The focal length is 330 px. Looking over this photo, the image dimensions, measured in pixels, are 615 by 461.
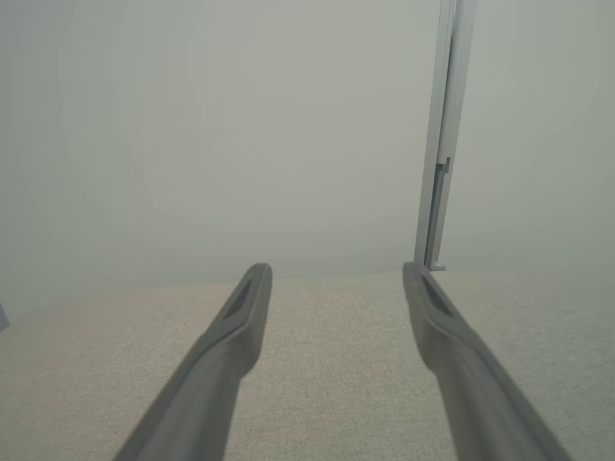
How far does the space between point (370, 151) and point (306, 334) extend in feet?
1.436

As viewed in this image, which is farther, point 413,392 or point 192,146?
point 192,146

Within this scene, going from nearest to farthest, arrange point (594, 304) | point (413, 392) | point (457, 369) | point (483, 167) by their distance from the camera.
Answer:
point (457, 369) → point (413, 392) → point (594, 304) → point (483, 167)

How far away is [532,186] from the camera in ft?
2.373

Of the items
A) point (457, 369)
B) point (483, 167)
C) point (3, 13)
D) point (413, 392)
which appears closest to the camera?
point (457, 369)

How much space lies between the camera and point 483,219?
0.754 m

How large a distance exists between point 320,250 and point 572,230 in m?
0.637

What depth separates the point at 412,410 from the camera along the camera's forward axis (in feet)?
0.829

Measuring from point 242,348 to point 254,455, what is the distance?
7.90 inches

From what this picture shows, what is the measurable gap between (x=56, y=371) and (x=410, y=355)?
1.103 feet

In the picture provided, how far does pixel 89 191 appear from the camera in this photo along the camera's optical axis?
675 millimetres

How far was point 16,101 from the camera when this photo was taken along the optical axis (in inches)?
23.59

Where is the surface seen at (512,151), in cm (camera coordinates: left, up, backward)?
(-45.5, 17.7, -69.3)

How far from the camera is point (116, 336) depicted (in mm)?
378

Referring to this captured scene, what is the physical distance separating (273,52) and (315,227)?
1.146 ft

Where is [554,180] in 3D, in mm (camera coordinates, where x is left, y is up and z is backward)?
(-576, 118, -716)

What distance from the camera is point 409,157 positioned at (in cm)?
68.0

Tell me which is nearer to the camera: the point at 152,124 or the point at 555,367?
the point at 555,367

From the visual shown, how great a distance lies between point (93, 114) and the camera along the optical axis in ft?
2.035

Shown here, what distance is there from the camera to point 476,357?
6.7 centimetres

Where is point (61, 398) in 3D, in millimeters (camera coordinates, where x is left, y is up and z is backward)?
(208, -143, -295)

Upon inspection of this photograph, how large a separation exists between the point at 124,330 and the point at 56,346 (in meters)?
0.065
